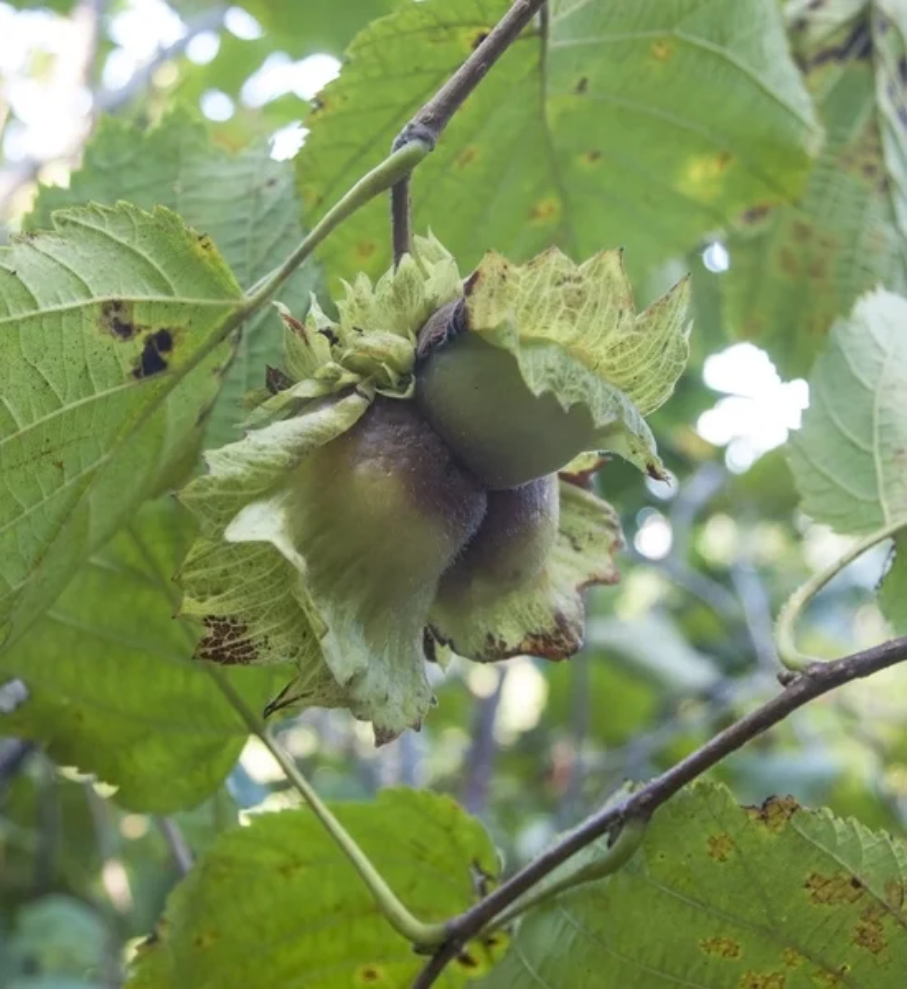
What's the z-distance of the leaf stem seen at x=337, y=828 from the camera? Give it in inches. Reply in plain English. The camera is 6 inches from the leaf stem seen at x=337, y=828.
